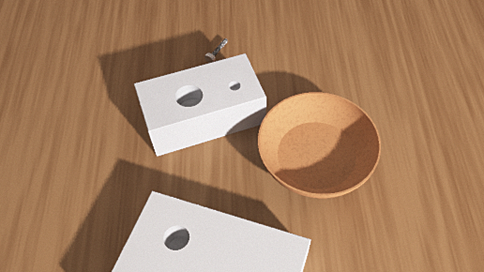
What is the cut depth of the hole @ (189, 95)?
~2 cm

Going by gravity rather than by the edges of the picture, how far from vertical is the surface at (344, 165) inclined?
~90 degrees

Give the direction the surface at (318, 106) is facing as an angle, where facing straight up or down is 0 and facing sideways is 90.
~52 degrees

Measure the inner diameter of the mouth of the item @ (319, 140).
~9 cm

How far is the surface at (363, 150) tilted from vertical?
~50 degrees

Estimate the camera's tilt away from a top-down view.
~34 degrees

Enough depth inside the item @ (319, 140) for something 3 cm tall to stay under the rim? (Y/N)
N

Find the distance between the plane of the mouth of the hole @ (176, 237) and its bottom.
~2 cm

